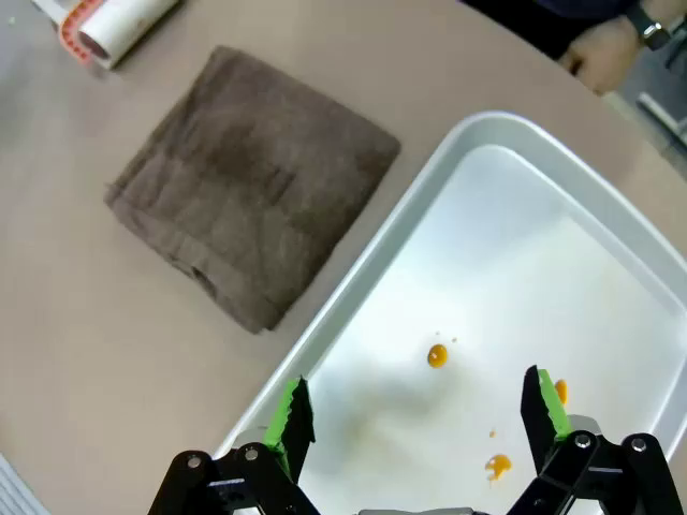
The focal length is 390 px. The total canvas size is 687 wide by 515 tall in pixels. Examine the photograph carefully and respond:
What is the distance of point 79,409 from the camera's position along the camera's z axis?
23.7 centimetres

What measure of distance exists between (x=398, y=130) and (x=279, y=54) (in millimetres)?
117

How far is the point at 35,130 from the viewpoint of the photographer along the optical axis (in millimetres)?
279

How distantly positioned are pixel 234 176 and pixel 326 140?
0.066 metres

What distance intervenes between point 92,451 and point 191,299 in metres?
0.147

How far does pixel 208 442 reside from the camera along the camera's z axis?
233 millimetres

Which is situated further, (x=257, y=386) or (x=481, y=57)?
(x=481, y=57)

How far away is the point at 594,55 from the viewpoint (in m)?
0.315

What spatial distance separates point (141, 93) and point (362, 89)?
7.24 inches

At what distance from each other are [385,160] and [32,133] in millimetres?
332

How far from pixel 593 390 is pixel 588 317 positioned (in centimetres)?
5.4

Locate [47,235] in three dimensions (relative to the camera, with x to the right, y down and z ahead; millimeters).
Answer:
(-239, -28, 260)

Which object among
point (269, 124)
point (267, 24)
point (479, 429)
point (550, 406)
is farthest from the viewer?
point (267, 24)

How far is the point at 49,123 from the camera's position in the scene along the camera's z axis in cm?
27.9

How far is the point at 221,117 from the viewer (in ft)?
0.845

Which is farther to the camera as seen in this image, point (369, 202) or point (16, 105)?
point (16, 105)

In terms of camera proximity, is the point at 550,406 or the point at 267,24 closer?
the point at 550,406

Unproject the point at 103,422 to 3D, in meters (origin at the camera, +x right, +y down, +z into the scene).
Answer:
(-0.171, 0.112, 0.236)

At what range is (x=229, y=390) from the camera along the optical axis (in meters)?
0.239

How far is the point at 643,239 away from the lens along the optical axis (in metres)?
0.238

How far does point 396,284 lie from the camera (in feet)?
0.810

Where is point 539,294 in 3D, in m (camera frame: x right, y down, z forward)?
(0.138, 0.017, 0.244)

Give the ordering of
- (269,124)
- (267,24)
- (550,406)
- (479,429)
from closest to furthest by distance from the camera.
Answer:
(550,406)
(479,429)
(269,124)
(267,24)
